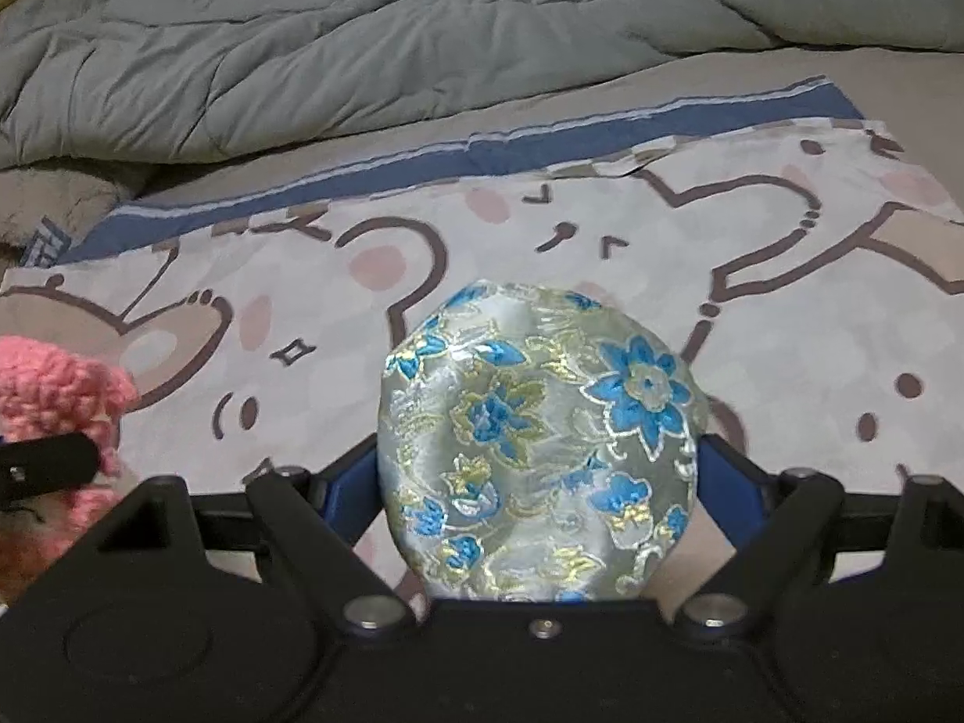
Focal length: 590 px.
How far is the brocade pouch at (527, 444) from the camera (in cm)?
12.6
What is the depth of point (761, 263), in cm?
40.1
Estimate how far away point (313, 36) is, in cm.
60.7
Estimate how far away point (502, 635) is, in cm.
5.3
